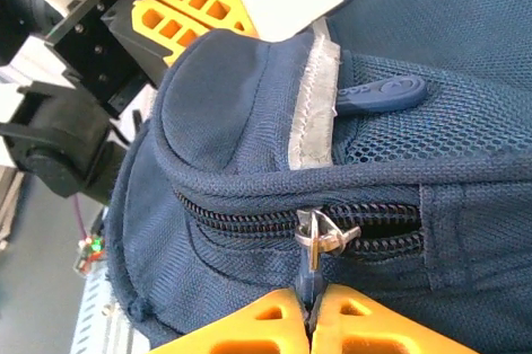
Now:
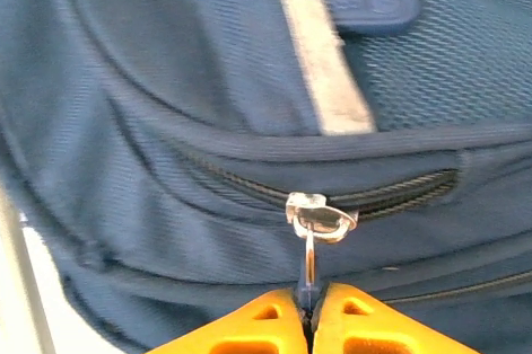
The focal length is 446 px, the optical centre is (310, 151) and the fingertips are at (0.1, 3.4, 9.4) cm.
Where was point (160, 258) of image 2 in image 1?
[184, 317]
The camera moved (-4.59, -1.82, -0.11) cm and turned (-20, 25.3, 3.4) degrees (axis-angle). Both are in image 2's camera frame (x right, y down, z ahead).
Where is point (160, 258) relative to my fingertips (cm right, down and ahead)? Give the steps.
Same point in image 1: (184, 317)
Lens distortion: small
Corrected for the turn = (184, 317) rotated by (20, -25.3, -3.4) degrees = (-49, 187)
Shift in x = -49 - 160 = -209 px
Pixels from centre = -49 - 310 = -359 px
Depth = (focal length * move right - pixels from centre * move ahead) / shift = (446 * (-4.59) - (-359) * (-0.11)) / (-209) = (-2047.14 - 39.49) / (-209) = -2086.63 / (-209) = 10.0 cm
Right of the camera = (x - centre x) * depth / focal length = (160 - 310) * 10.0 / 446 = -3.4 cm
Down from the camera = (y - centre y) * depth / focal length = (258 - 151) * 10.0 / 446 = 2.4 cm
From the fingertips = (right, down, depth) - fingertips = (-3.4, 2.4, 10.0) - (0.1, 3.4, 9.4) = (-3.5, -1.0, 0.6) cm
Would the fingertips close on that exact spot? maybe
